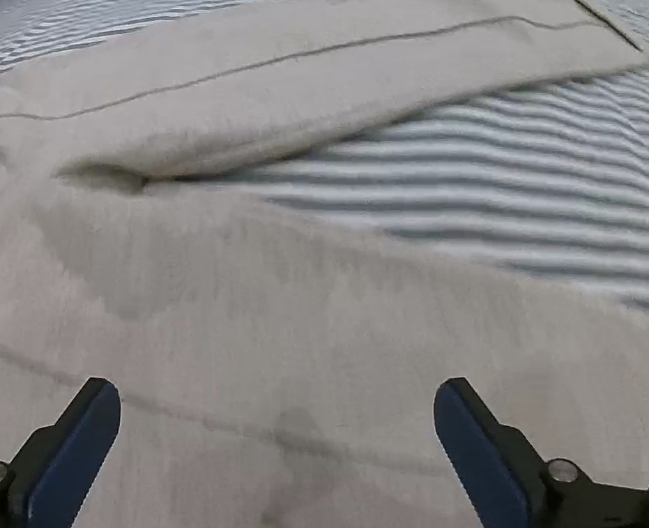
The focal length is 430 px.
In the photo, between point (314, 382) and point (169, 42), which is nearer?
point (314, 382)

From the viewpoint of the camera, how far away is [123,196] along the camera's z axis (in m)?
0.242

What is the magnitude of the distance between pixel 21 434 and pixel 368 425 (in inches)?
7.25

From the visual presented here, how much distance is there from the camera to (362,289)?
0.215 metres

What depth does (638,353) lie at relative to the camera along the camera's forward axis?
0.184 meters

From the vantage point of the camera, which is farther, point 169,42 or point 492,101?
point 169,42

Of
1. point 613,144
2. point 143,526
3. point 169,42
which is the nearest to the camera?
point 143,526

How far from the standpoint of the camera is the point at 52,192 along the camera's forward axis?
0.233m

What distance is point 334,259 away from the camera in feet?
0.733

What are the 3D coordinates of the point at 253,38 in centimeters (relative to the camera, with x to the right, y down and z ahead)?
(-6.0, -20.3, 34.6)

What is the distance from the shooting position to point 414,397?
18.7 cm

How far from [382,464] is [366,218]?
5.11 inches

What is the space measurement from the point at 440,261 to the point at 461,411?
0.130 metres

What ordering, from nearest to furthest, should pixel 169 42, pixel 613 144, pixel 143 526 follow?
pixel 143 526 → pixel 613 144 → pixel 169 42

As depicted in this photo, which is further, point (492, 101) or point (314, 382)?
point (492, 101)

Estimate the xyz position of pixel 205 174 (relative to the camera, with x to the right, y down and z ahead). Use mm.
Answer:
(-74, -57, 258)

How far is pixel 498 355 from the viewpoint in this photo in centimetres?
19.3

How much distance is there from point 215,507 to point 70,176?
0.219 m

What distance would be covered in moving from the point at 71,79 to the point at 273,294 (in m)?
0.328

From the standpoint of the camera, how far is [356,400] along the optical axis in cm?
18.8

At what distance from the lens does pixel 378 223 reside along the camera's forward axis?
0.772 feet

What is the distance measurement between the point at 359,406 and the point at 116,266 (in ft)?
0.501

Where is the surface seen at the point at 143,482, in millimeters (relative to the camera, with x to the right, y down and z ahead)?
(-83, 104, 171)
